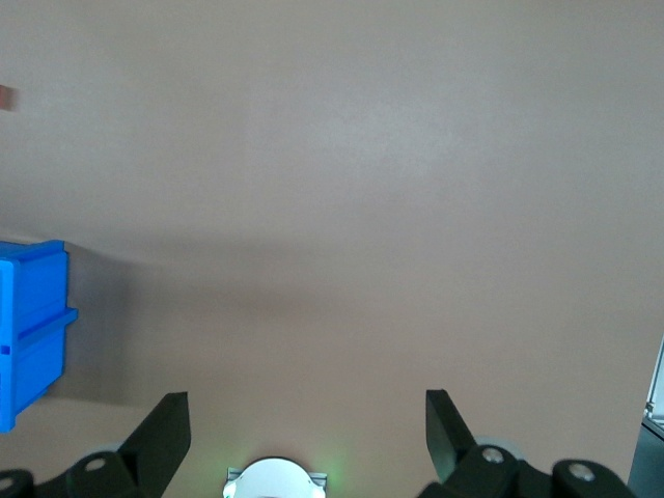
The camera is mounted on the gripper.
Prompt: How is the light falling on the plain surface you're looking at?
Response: It's softly lit, with a faint bright patch in the upper part and soft shadows on the left.

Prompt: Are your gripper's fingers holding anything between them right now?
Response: No, there is nothing held between the fingers.

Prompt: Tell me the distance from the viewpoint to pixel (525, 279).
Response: About 0.688 metres.

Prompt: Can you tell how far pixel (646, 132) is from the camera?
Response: Roughly 0.647 metres.

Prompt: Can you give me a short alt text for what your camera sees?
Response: A mostly bare beige-grey surface with a blue plastic container at the left edge and black gripper fingers at the bottom.

